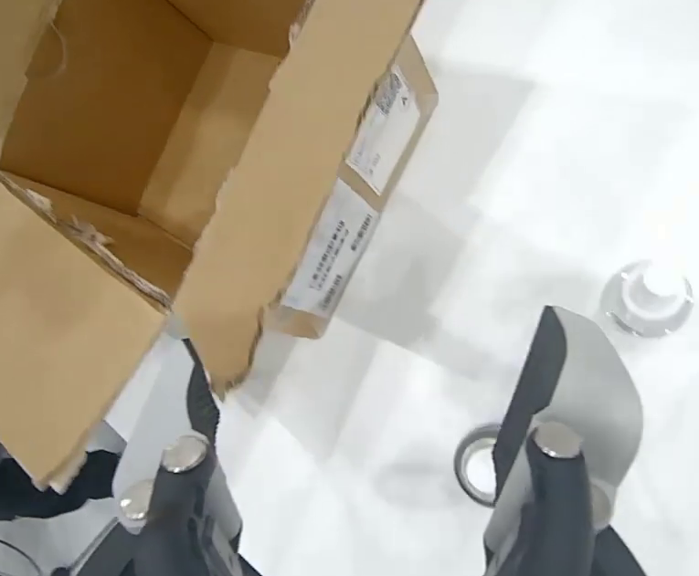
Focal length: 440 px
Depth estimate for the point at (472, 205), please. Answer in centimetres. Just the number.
35.1
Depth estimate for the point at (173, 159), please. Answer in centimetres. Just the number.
52.6
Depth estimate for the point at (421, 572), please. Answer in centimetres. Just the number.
32.0
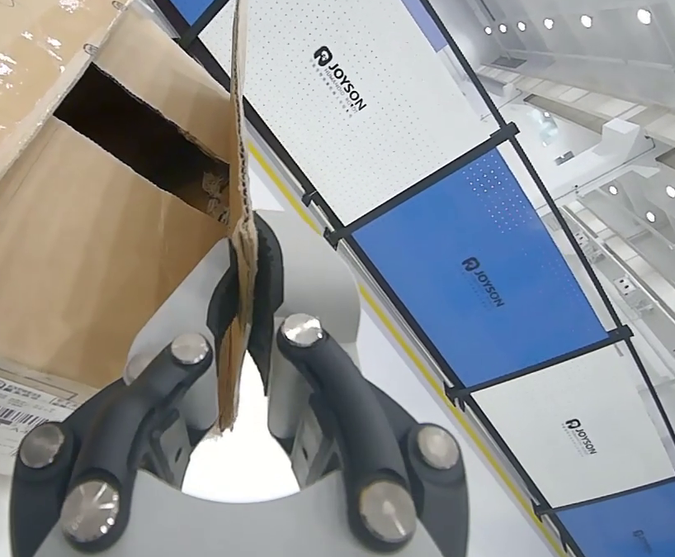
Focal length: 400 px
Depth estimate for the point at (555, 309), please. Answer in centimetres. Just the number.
278.7
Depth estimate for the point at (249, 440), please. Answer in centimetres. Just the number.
40.4
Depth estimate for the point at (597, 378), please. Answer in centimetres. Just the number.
300.4
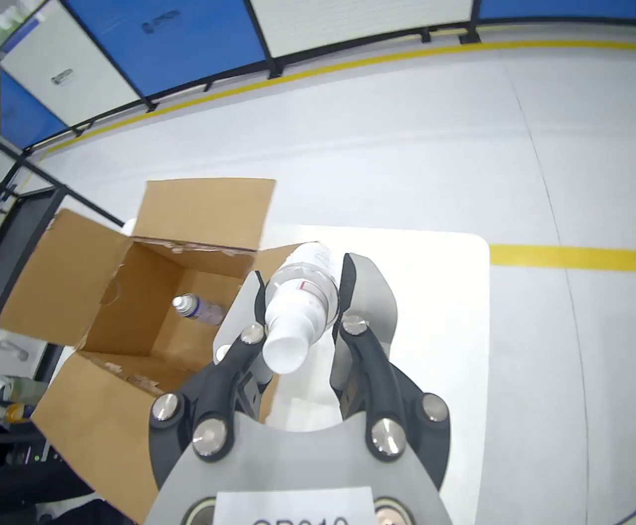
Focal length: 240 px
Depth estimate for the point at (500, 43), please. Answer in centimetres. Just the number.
154.4
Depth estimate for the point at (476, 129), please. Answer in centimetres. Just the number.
131.9
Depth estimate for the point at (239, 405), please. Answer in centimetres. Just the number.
7.4
